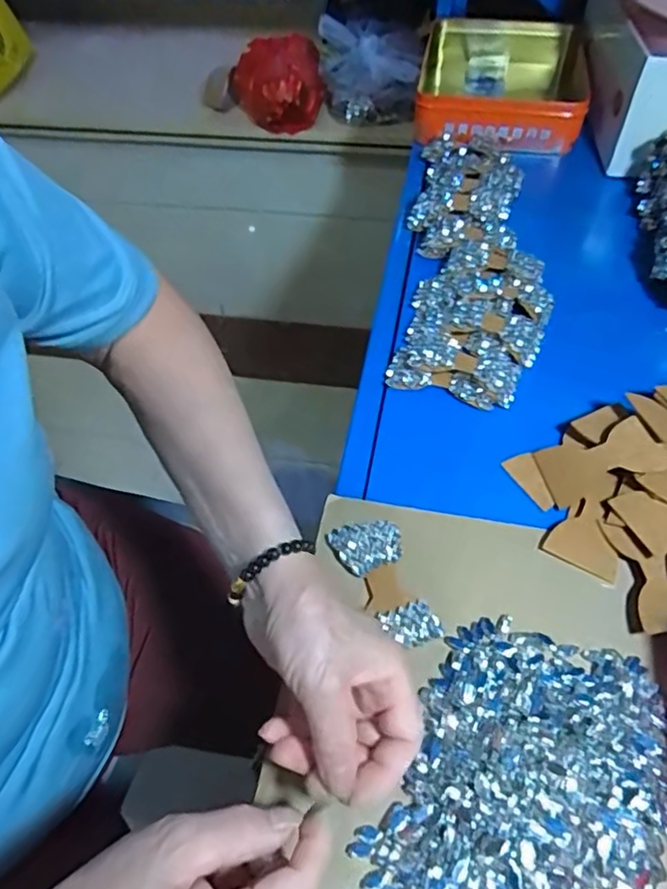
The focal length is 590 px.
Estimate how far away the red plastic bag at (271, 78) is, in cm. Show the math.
Endpoints: (290, 33), (290, 135)
Actual size ≈ 18.6 cm
Size in pixels = 135 − 33 = 102 px
Distance from the camera = focal length × actual size ÷ size in pixels = 590 × 18.6 ÷ 102 = 107.6 cm
